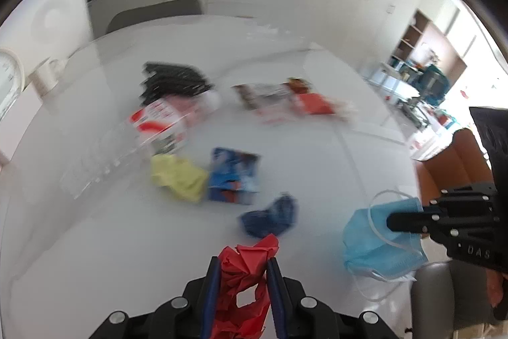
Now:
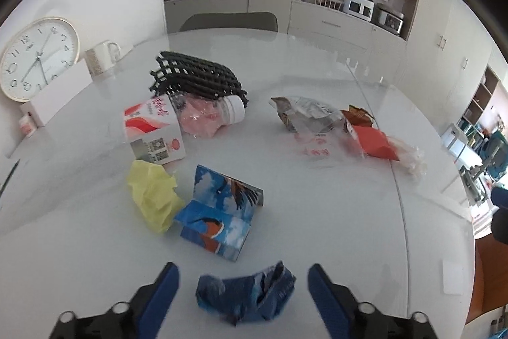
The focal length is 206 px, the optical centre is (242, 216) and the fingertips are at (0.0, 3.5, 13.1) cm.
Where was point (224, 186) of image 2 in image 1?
[233, 157]
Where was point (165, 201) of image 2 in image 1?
[194, 178]
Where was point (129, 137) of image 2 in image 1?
[148, 139]
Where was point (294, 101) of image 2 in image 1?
[252, 87]
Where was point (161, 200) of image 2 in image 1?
[189, 178]
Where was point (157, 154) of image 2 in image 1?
[169, 146]
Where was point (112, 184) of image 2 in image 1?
[128, 183]
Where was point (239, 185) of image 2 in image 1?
[245, 153]
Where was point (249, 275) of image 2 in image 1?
[263, 209]
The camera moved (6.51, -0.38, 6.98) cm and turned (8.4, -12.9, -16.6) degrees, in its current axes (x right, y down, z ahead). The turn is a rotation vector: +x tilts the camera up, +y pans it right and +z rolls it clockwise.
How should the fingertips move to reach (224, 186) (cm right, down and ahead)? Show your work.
Same point in image 1: (233, 157)
Lens distortion: small
With the camera's turn undone = (233, 157) rotated by (-8.4, 12.9, 16.6) degrees = (292, 194)
Disparity in x = 292 - 224 = 68 px
Pixels from centre = 292 - 242 = 50 px
Depth = (focal length · move right - pixels from centre · move ahead) / disparity = (206 · 6.51 - 50 · 6.98) / 68 = (1341.06 - 349) / 68 = 992.06 / 68 = 14.6 cm
Right of the camera = (x - centre x) · depth / focal length = (224 - 242) · 14.6 / 206 = -1.3 cm
Down from the camera = (y - centre y) · depth / focal length = (186 - 216) · 14.6 / 206 = -2.1 cm
From the fingertips = (right, down, depth) - fingertips = (-1.3, -2.1, 14.6) - (0.0, 3.5, 13.1) = (-1.3, -5.6, 1.5) cm
If I closed now, would that point be between the fingertips? no
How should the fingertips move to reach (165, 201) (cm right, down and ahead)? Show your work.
Same point in image 1: (194, 178)
Lens distortion: small
With the camera's turn undone = (194, 178) rotated by (-8.4, 12.9, 16.6) degrees = (249, 204)
Disparity in x = 249 - 165 = 84 px
Pixels from centre = 249 - 242 = 7 px
Depth = (focal length · move right - pixels from centre · move ahead) / disparity = (206 · 6.51 - 7 · 6.98) / 84 = (1341.06 - 48.86) / 84 = 1292.2 / 84 = 15.4 cm
Right of the camera ≈ -6.1 cm
Down from the camera ≈ -1.2 cm
From the fingertips = (right, down, depth) - fingertips = (-6.1, -1.2, 15.4) - (0.0, 3.5, 13.1) = (-6.1, -4.7, 2.3) cm
If I closed now, would that point be between the fingertips? no
